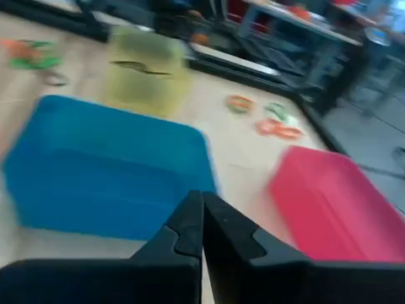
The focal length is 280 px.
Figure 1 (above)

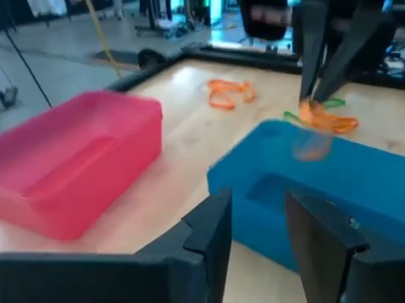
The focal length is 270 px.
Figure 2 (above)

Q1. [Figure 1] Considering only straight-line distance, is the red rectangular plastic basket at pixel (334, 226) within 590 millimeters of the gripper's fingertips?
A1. Yes

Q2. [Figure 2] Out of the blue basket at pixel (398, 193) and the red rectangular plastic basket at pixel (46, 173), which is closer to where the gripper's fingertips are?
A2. The blue basket

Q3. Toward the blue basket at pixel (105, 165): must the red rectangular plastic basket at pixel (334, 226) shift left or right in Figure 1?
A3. Left

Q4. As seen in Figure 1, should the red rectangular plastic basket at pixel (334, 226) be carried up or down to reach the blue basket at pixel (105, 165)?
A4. Up

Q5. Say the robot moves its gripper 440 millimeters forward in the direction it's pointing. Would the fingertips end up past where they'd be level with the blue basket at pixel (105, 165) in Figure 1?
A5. Yes

